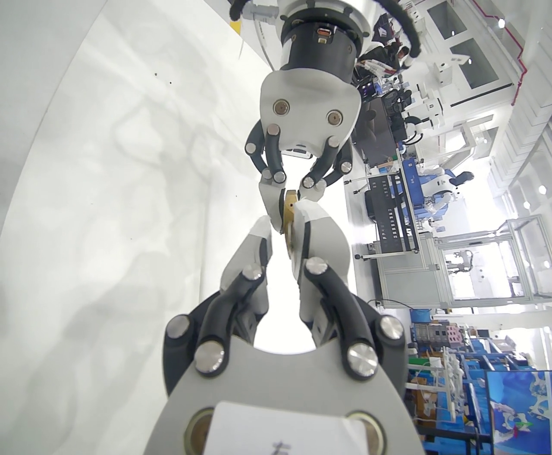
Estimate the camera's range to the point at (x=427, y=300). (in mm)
Its depth is about 2578 mm.
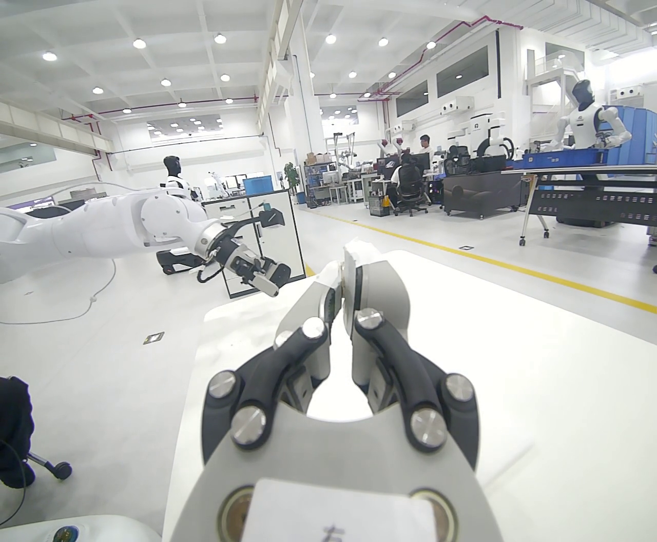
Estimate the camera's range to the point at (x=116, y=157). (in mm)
Its depth is about 6268 mm.
